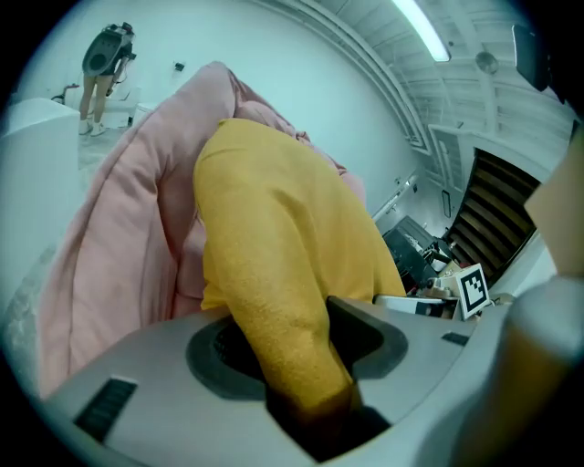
- closer: the surface at (373,155) or the surface at (186,131): surface at (186,131)
- the surface at (307,128) z-depth (meters): 1.70
- 3D dist the surface at (192,197) to the surface at (328,119) (meters): 2.23
- viewer distance to the surface at (328,119) (meters): 1.66
